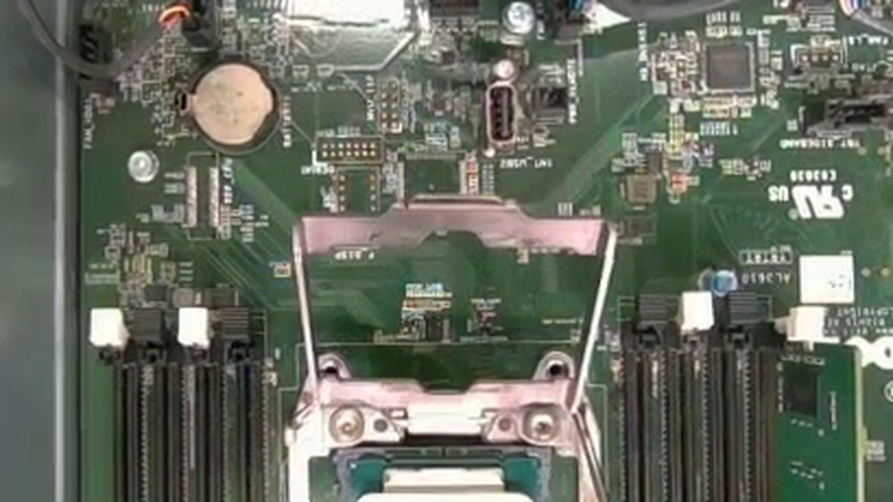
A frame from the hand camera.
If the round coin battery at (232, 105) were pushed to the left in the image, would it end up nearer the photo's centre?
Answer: no
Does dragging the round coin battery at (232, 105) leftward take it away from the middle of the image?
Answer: yes
